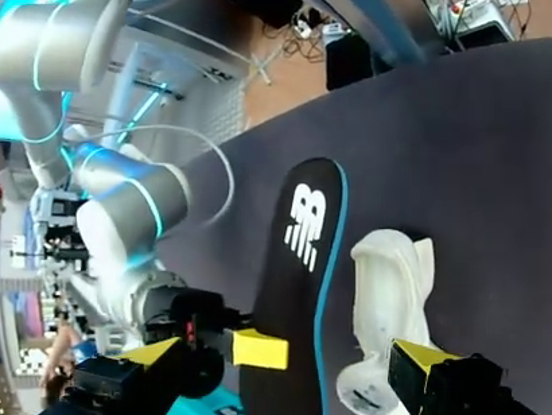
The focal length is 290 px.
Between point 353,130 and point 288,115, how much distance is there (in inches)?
6.49

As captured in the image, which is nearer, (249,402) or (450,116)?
(249,402)

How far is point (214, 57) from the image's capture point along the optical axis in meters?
1.79

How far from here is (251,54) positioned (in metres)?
1.96

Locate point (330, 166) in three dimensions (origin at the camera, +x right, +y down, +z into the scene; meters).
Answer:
(0.037, -0.029, 0.193)

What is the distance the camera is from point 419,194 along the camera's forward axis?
370mm

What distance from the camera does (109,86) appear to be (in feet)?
10.33

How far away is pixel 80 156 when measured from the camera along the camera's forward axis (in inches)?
18.48

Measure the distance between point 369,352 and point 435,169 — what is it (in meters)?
0.26

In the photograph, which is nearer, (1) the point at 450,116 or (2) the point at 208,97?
(1) the point at 450,116

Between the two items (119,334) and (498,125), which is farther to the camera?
(119,334)

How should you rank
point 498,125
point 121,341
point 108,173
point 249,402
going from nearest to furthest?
1. point 249,402
2. point 498,125
3. point 108,173
4. point 121,341

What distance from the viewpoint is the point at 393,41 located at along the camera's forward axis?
0.65 meters

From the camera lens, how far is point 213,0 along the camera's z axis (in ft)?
5.18

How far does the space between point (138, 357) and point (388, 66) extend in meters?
1.08

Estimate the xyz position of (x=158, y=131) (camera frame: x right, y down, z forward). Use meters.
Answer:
(-1.445, -0.957, 3.220)

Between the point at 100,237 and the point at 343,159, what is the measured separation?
39.7 centimetres

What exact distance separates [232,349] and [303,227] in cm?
10.4

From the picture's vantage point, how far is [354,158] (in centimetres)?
45.3

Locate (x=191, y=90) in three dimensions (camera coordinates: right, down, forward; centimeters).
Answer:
(-87.6, -122.5, 271.2)

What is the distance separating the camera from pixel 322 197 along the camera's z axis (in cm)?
19.1

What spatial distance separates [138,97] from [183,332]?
12.069 ft

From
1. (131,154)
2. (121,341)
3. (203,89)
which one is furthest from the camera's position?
(203,89)
